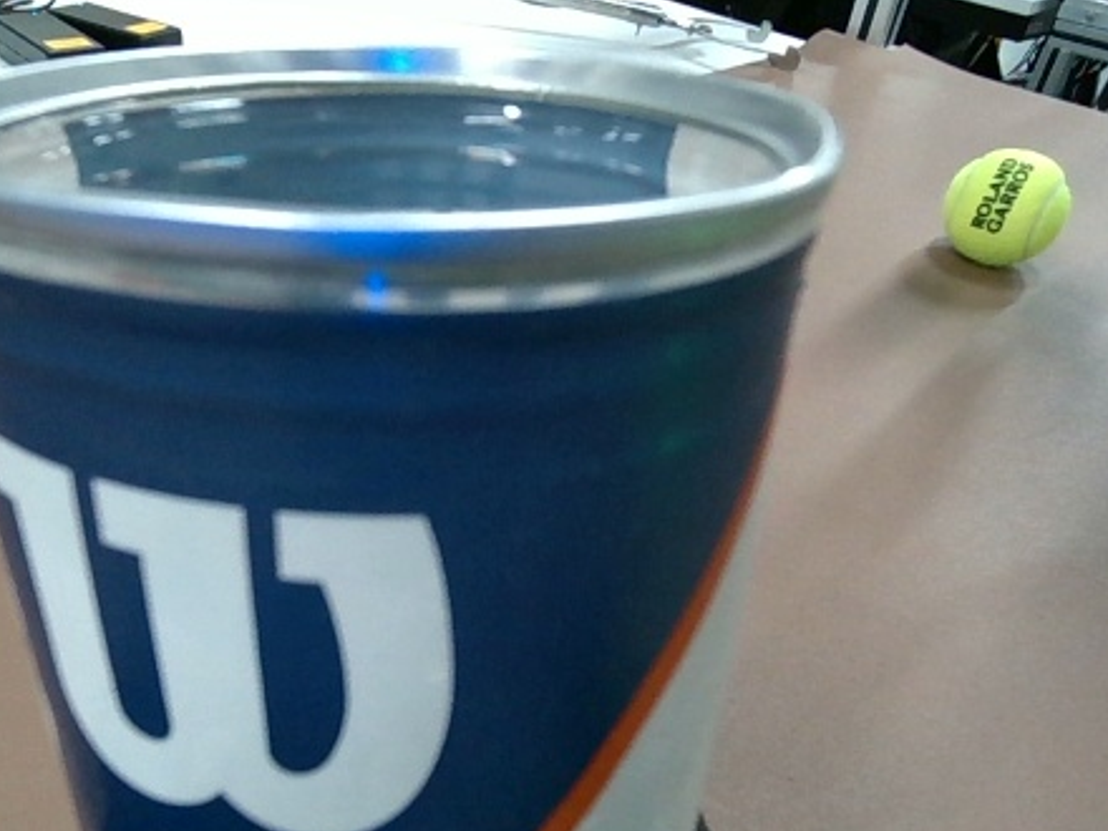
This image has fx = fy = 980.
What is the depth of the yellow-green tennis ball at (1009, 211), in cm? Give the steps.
Physical size: about 6.9 cm
Edges: (981, 156), (1031, 255)
Size in the image = sqrt((1031 - 981)^2 + (255 - 156)^2) = 111 px
Distance from the camera = focal length * physical size / size in the image = 980 * 6.9 / 111 = 60.9 cm
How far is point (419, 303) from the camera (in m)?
0.063
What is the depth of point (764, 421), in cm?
8.5
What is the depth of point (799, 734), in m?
0.300
